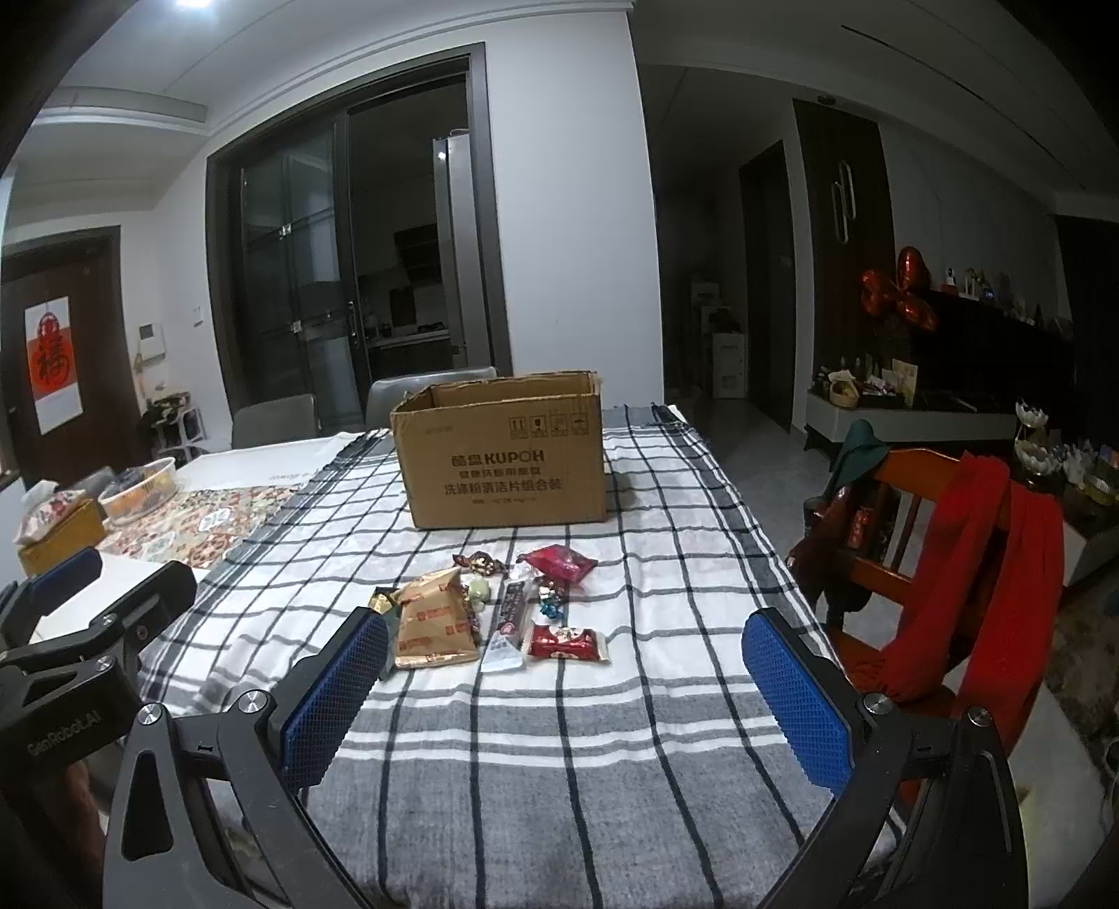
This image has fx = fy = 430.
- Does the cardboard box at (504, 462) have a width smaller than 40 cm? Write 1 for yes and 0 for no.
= 1
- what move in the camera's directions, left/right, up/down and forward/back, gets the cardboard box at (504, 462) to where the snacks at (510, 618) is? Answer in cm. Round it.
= right by 2, down by 13, back by 13
